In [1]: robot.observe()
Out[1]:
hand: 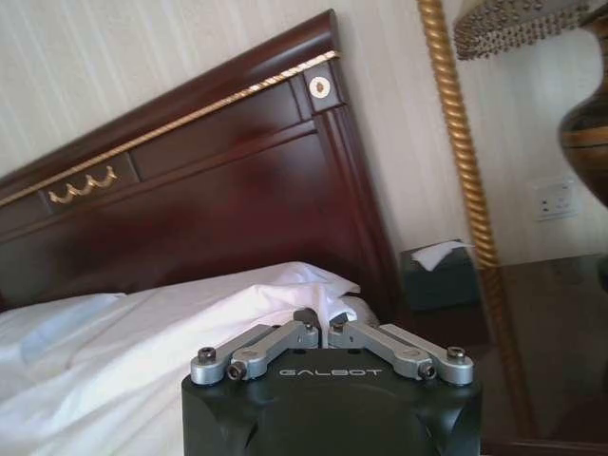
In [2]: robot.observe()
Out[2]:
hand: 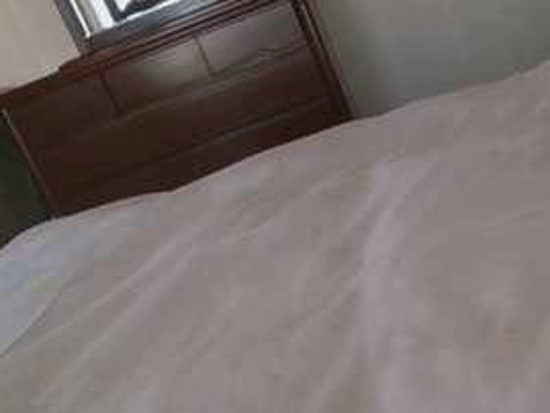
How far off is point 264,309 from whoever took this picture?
Around 68.6 cm
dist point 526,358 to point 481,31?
Around 293.9 cm
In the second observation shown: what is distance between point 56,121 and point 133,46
Around 38.9 cm
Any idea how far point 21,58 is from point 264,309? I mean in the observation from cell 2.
Around 295.7 cm
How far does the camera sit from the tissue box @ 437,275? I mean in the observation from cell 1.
Around 67.8 cm
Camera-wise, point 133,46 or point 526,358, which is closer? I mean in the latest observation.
Point 526,358
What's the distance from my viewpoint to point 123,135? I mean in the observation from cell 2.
Around 296.8 cm
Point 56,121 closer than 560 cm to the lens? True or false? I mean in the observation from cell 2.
True
